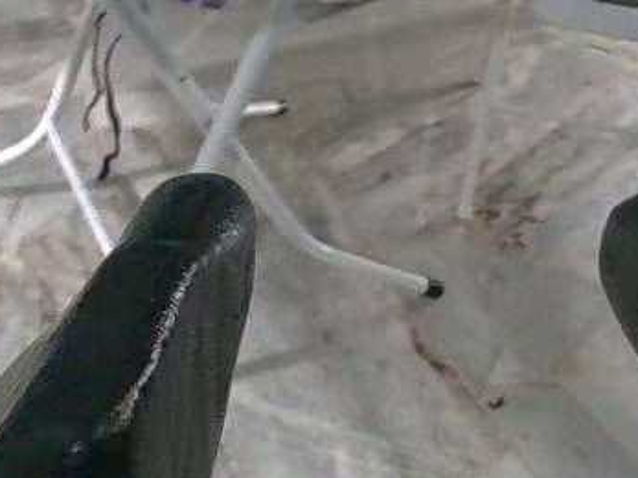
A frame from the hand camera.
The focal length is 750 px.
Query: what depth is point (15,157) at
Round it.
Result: roughly 112 cm
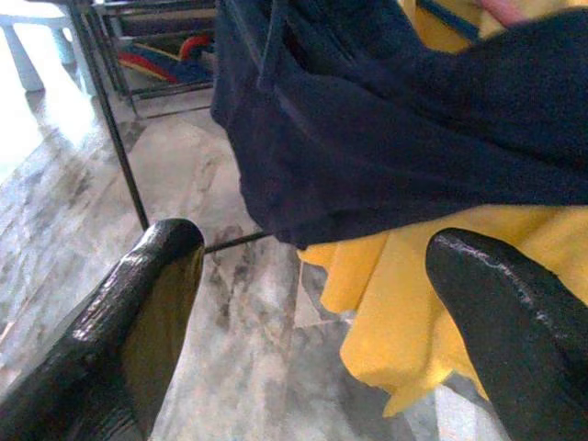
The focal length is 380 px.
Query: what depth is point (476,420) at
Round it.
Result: roughly 70 cm
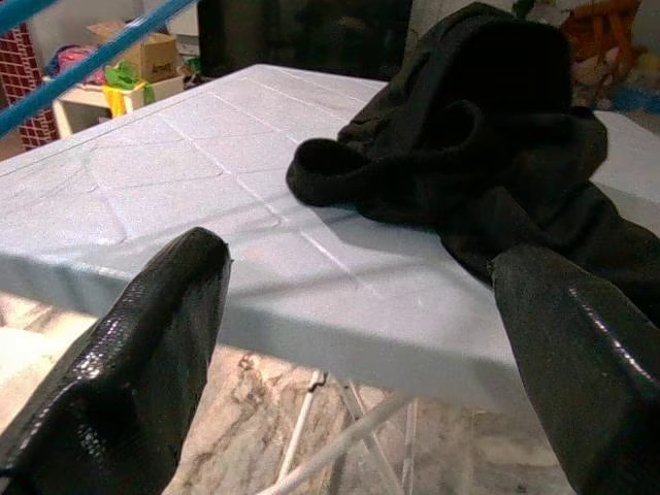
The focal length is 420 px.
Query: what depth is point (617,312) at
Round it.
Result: roughly 7 cm
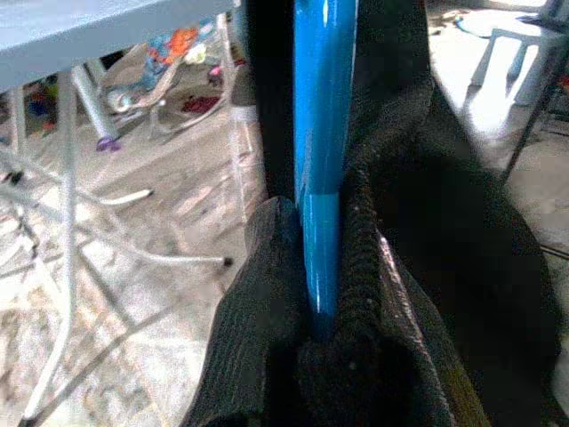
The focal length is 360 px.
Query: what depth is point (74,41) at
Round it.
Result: roughly 43 cm
